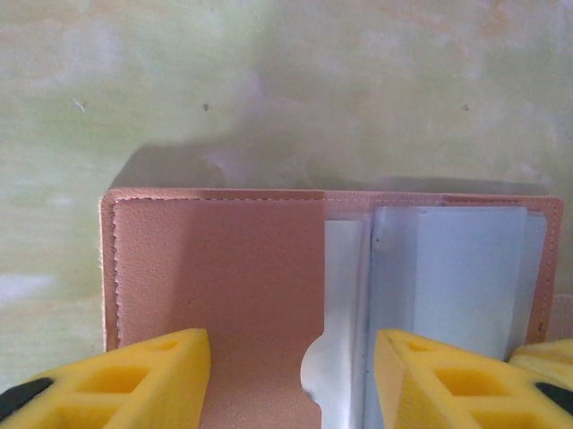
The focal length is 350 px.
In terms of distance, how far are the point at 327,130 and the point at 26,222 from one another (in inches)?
3.26

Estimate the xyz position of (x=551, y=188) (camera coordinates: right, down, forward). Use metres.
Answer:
(0.108, -0.011, 0.142)

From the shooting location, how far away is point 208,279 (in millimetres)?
92

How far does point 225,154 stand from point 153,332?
51 millimetres

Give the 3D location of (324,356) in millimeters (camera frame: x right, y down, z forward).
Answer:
(11, 42, 105)

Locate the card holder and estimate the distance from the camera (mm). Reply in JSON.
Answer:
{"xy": [224, 295], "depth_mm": 93}

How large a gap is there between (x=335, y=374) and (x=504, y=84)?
0.392 ft

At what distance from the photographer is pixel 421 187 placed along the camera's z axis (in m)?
0.120

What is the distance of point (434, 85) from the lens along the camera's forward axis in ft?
0.389

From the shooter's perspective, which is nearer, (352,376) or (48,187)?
(48,187)

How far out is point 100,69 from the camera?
0.085 metres

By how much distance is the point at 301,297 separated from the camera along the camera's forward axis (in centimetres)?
10.0

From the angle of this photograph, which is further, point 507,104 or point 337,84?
point 507,104

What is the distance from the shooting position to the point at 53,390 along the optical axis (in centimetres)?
6.1

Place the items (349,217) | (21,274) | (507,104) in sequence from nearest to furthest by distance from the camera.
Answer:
(21,274) → (349,217) → (507,104)

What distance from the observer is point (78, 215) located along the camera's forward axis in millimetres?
86

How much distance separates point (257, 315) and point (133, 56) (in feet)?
0.244

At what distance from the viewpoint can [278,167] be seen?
4.04 inches

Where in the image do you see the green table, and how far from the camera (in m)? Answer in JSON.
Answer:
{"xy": [269, 80], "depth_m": 0.099}
